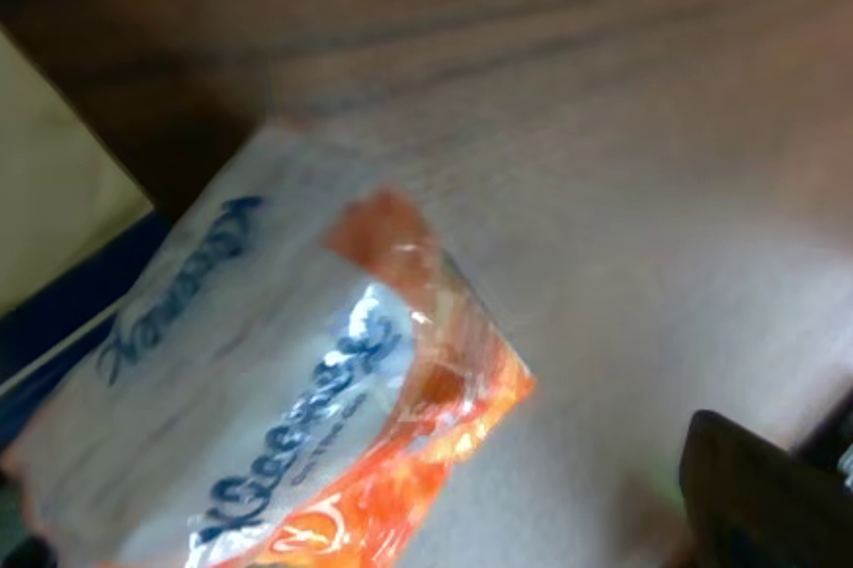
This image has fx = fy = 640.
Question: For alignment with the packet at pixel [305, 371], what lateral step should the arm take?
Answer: 0.3 inches left

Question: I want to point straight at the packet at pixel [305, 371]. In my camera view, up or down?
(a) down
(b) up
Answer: b

